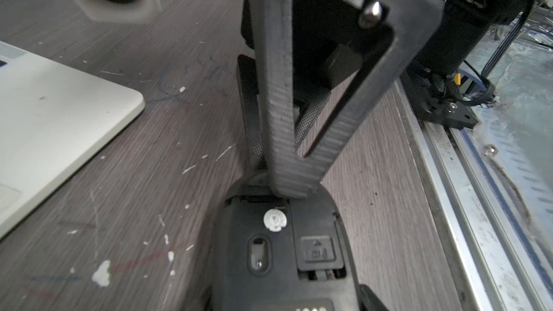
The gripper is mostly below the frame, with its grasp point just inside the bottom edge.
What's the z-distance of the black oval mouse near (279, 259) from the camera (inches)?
3.1
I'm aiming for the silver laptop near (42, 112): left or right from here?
left
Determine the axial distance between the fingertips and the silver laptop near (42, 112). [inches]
2.8
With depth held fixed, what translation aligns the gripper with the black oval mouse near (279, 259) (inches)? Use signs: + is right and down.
-0.1, -1.1
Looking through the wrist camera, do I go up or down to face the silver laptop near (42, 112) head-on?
up
